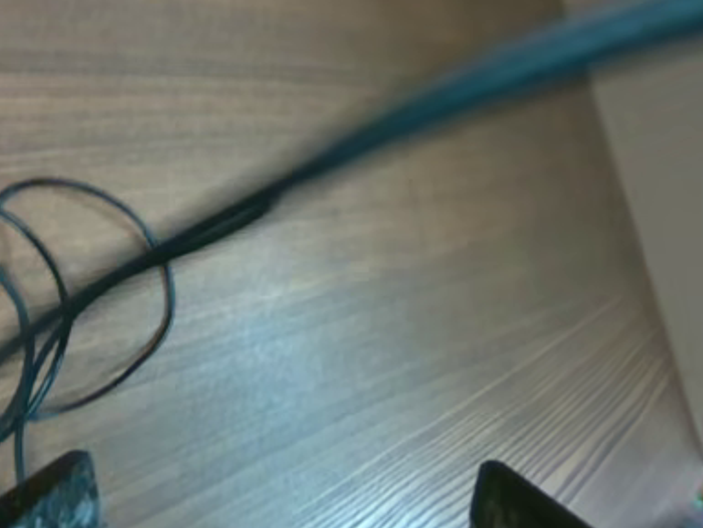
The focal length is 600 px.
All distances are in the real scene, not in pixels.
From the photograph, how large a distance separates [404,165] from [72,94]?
274mm

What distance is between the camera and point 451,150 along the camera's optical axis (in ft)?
1.822

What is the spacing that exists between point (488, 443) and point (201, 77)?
0.359 meters

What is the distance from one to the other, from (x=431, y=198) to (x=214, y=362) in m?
0.262

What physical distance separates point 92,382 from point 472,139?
0.430 metres

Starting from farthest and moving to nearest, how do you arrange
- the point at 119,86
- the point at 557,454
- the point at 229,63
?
the point at 557,454
the point at 229,63
the point at 119,86

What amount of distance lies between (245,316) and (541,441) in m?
0.337

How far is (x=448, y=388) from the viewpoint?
0.474 meters

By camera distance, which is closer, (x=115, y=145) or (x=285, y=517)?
(x=115, y=145)

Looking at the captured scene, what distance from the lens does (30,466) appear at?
0.816 ft

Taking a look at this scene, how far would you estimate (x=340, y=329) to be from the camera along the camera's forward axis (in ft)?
1.328

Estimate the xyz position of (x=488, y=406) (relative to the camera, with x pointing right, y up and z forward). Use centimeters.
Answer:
(11.3, -12.0, 50.8)

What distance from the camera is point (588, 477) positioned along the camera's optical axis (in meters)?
0.602

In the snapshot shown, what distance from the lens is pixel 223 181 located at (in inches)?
14.23

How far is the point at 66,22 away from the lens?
1.016 ft

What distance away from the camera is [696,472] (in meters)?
0.807

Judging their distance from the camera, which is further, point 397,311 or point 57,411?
point 397,311

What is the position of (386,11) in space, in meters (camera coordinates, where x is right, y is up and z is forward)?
(0.029, 0.223, 0.532)

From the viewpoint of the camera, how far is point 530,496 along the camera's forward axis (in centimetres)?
8.0

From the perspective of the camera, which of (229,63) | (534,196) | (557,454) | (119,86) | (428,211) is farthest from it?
(534,196)

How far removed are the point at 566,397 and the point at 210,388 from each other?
0.409 meters

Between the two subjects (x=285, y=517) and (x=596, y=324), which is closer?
(x=285, y=517)

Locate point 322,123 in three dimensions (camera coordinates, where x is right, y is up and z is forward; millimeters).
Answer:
(-23, 104, 439)
